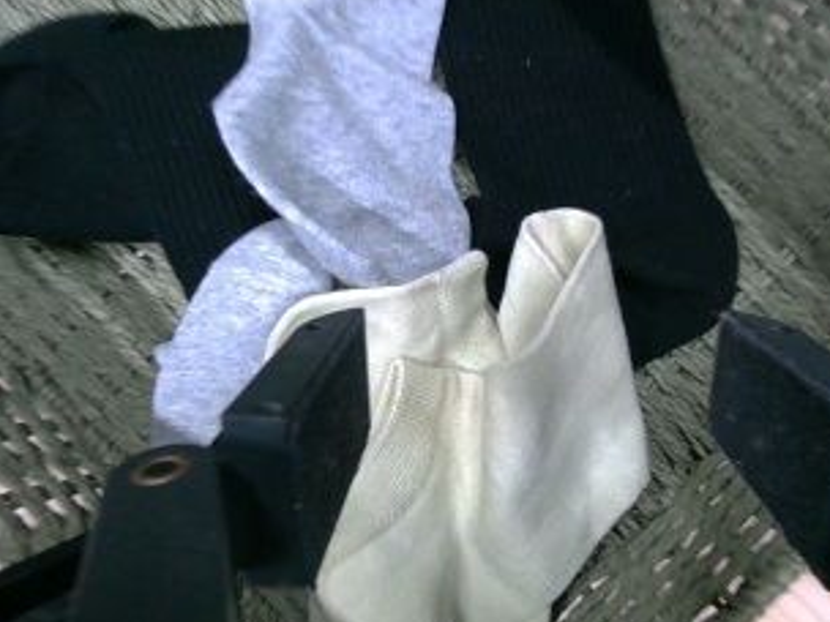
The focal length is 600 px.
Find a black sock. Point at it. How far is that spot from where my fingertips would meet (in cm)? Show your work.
Where the fingertips would meet: pixel (534, 348), depth: about 11.2 cm
Black sock: pixel (571, 126), depth: about 19.2 cm
Ahead = object depth - fingertip depth = 19.2 - 11.2 = 8.0 cm
Right of the fingertips: about 1.9 cm
Down from the fingertips: about -6.7 cm
Distance = sqrt(ahead^2 + right^2 + down^2) = sqrt(8.0^2 + 1.9^2 + (-6.7)^2) = 10.6 cm
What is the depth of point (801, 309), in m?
0.199
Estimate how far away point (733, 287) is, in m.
0.195
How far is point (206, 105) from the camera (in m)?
0.186
